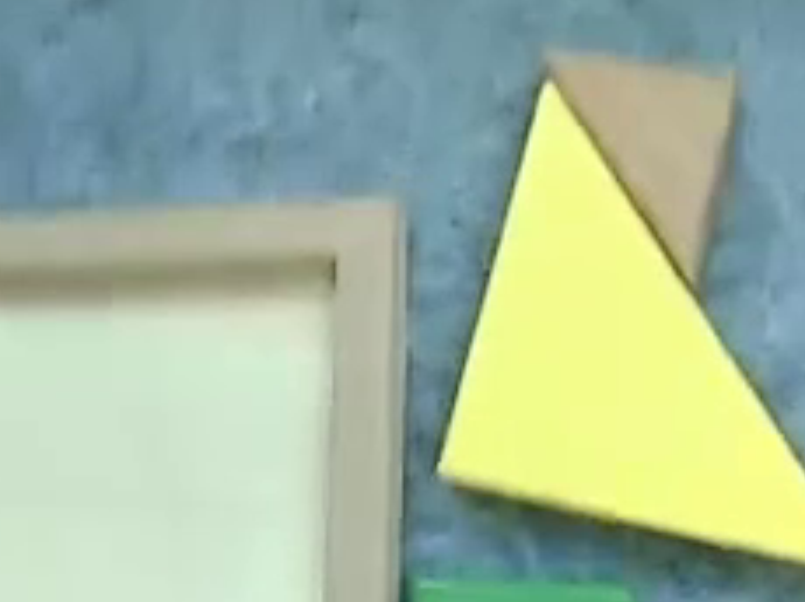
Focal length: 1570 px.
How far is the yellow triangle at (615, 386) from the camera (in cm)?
24.0
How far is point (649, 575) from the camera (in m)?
0.245
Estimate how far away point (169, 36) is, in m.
0.276
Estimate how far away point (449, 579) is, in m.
0.250
